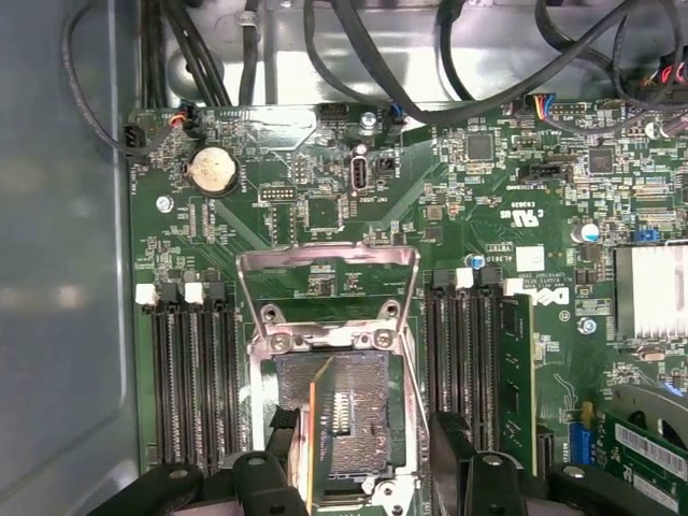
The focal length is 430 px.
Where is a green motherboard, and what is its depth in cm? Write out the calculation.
Location: (514, 209)
Endpoints: (137, 309), (615, 309)
Apparent span = 615 - 137 = 478 px
True span ≈ 22.3 cm
Distance from the camera = focal length · true span / apparent span = 430 · 22.3 / 478 = 20.1 cm
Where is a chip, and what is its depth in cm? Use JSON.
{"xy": [478, 142], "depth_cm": 20.1}
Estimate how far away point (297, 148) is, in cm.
19.9
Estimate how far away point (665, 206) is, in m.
0.204
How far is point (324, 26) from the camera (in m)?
0.212
